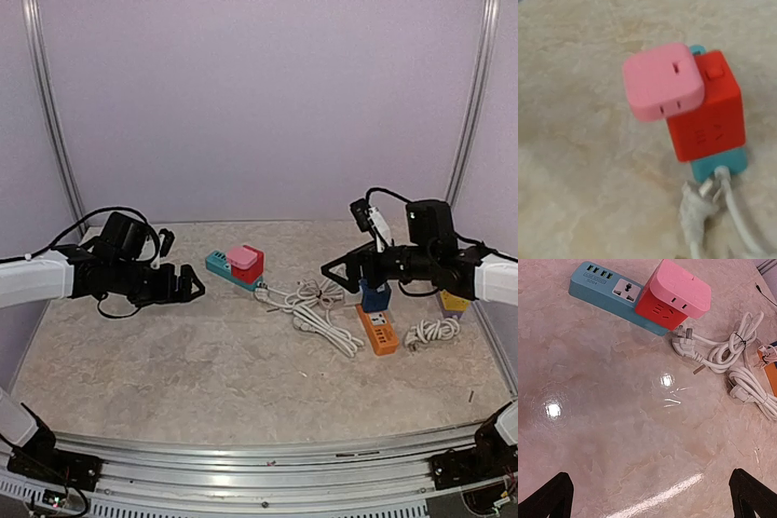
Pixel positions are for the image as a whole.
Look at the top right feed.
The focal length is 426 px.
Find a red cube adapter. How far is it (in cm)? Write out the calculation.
Position in the image: (708, 114)
Endpoints: (674, 116), (743, 111)
Size in the image = √((743 - 674)² + (116 - 111)²) = 69 px
Physical size ≈ 5.4 cm
Depth = focal length · physical size / size in the image = 426 · 5.4 / 69 = 33.3 cm
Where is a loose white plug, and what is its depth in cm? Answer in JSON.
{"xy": [695, 210], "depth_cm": 33.4}
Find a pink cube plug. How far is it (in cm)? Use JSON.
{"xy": [662, 82], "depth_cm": 30.7}
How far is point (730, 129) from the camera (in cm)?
32.8
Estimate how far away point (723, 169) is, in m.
0.359
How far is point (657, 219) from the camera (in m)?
0.368
